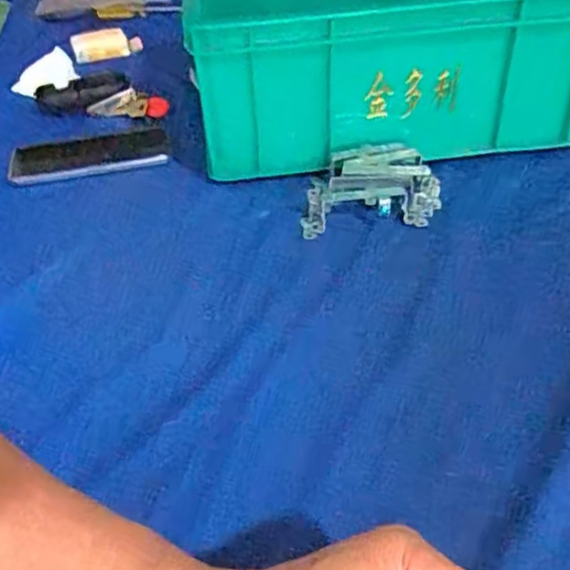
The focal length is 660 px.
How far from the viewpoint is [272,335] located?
63.7cm

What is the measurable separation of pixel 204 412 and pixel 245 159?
0.249 m

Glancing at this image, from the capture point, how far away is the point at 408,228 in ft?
1.894

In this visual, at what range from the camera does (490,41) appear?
0.600 m

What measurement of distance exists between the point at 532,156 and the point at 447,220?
4.53 inches

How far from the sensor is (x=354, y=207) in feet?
1.929

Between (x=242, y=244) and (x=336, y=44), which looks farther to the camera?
(x=242, y=244)

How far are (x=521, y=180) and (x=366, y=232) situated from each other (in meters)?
0.159

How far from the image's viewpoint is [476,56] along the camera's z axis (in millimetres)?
607

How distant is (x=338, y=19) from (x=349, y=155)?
0.115 m

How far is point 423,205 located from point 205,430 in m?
0.292

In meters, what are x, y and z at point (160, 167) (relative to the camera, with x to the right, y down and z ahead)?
(-0.127, -0.117, 0.682)

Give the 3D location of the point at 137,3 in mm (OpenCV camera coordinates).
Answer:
(-240, -453, 1107)

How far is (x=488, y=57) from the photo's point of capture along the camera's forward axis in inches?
24.14

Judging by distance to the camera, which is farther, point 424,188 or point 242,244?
point 242,244

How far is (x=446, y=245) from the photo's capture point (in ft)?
1.973

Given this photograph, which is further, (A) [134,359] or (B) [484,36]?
(A) [134,359]

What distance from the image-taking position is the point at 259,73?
59.7 cm

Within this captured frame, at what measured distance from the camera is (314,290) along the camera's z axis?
2.023 ft

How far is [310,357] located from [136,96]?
39.3 cm

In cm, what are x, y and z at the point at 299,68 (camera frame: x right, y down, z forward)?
(1.2, -18.7, 59.7)
